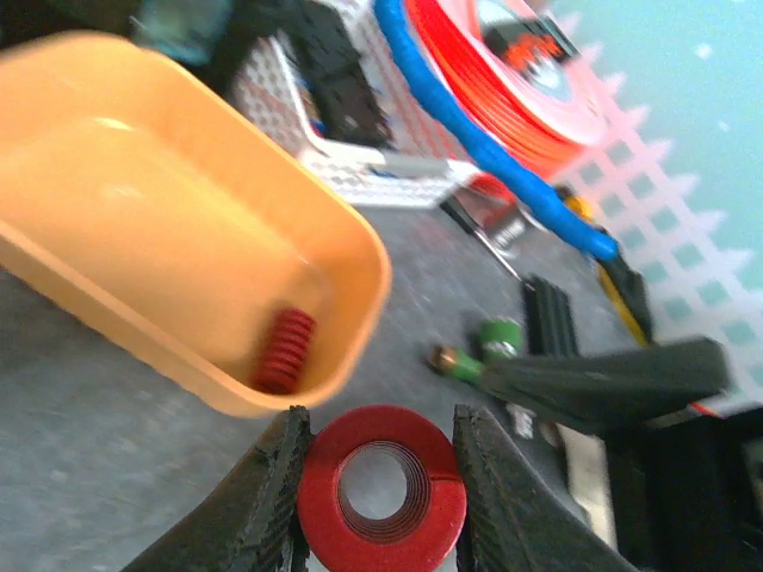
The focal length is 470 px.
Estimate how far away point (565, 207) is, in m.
0.501
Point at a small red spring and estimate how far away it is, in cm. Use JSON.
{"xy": [284, 354], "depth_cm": 29.4}
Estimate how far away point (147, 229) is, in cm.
31.2
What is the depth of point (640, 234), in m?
0.720
